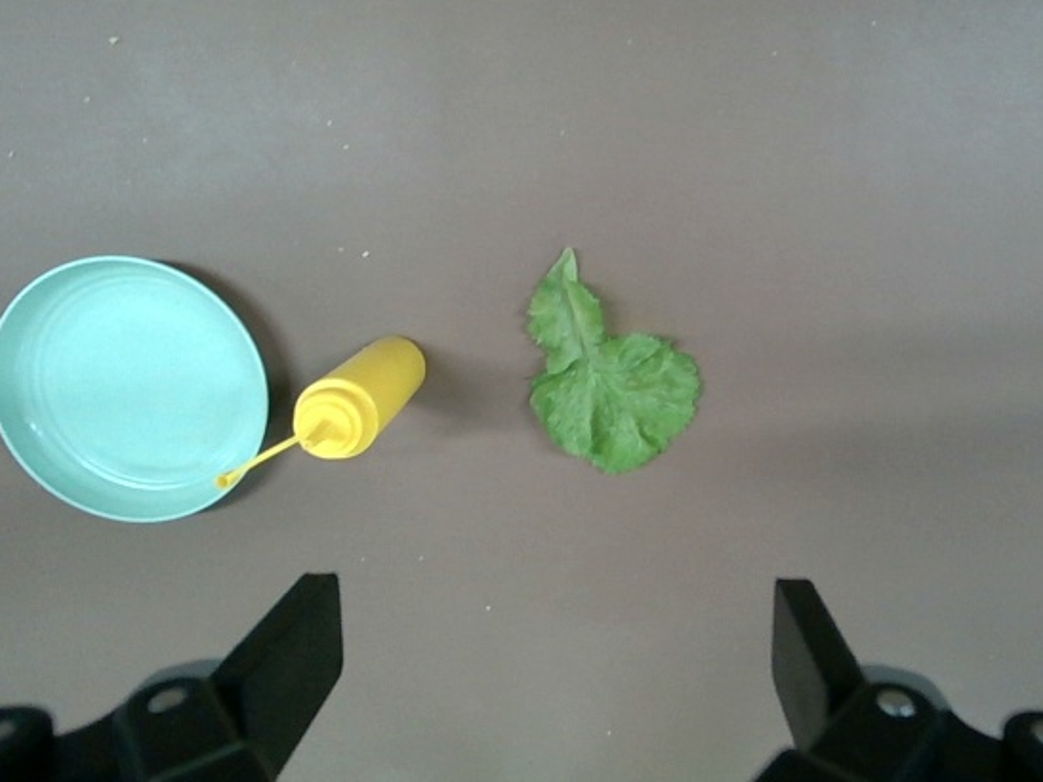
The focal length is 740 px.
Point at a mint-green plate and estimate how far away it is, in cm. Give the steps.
Position in the image: (132, 376)
Endpoints: (133, 258), (133, 519)
Size in the image = 519 - 258 = 261 px
Actual size ~ 19.6 cm
Depth = focal length * actual size / size in the image = 740 * 19.6 / 261 = 55.6 cm
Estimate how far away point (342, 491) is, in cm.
56.9
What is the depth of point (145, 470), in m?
0.558
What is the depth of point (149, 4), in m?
0.506
